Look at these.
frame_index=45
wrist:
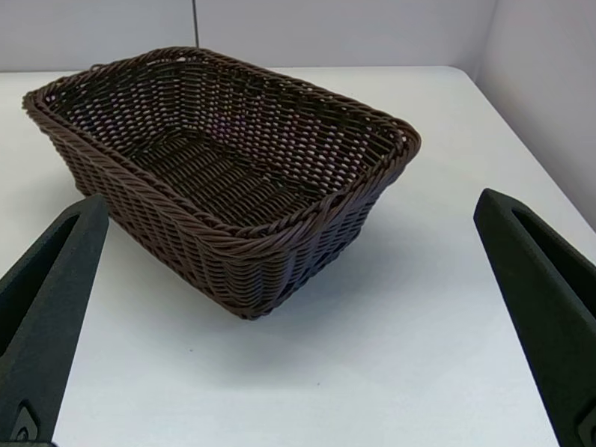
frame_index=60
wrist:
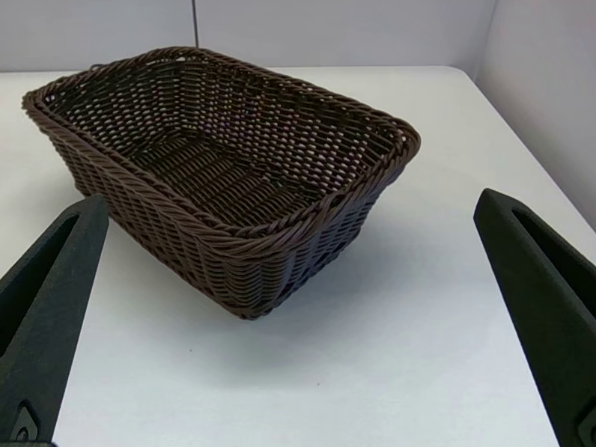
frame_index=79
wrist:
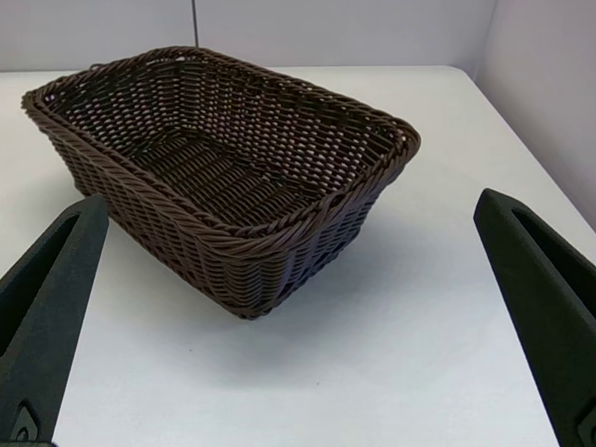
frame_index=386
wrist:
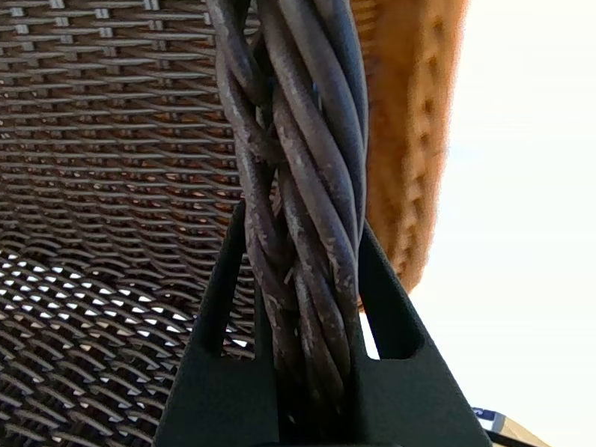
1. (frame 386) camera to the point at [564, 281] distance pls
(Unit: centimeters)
40.1
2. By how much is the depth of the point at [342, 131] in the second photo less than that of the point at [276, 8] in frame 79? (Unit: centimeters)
25.0
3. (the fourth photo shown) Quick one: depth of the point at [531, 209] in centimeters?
38.4
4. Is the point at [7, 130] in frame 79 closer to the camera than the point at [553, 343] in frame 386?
no
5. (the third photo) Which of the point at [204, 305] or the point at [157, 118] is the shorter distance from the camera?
point at [204, 305]
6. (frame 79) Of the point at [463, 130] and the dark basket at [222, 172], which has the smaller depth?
dark basket at [222, 172]
